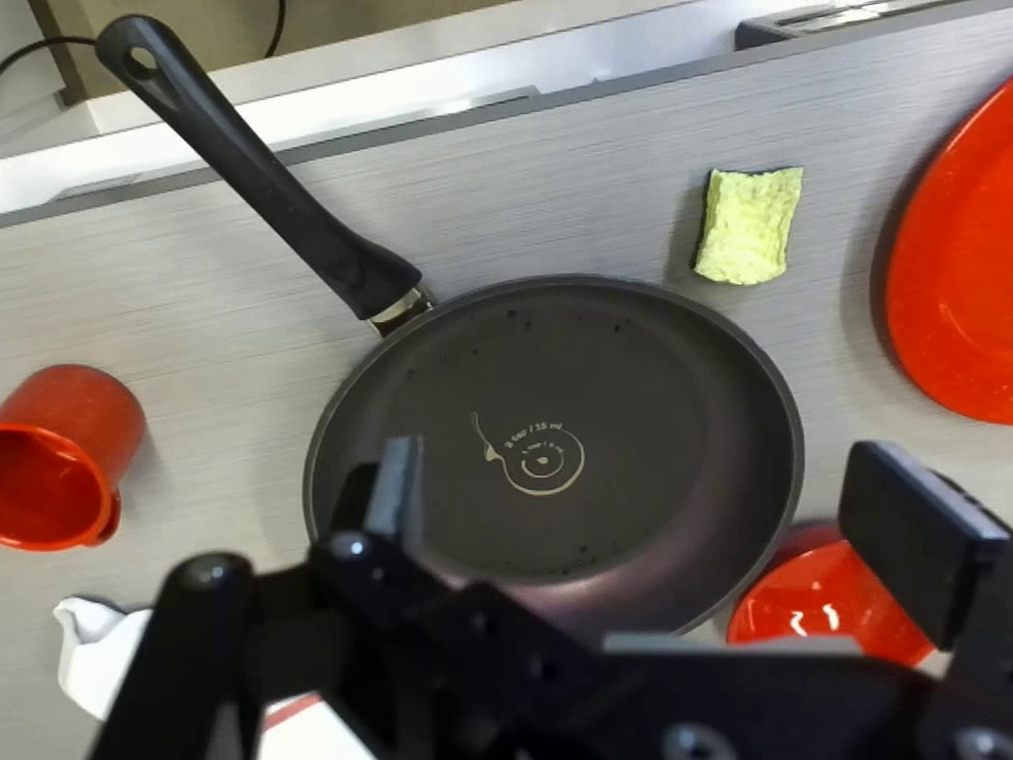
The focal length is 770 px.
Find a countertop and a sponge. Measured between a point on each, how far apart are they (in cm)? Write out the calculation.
Countertop: pixel (241, 318), depth ≈ 47.9 cm
Sponge: pixel (749, 227), depth ≈ 44.5 cm
Difference across the image ≈ 30.7 cm
Depth difference = 47.9 - 44.5 = 3.4 cm
Distance = √(difference across the image² + depth difference²) = √(30.7² + 3.4²) = 30.9 cm
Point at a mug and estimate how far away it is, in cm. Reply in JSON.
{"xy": [45, 458], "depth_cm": 49.8}
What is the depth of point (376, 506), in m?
0.129
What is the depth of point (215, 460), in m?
0.528
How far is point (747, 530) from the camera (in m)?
0.549
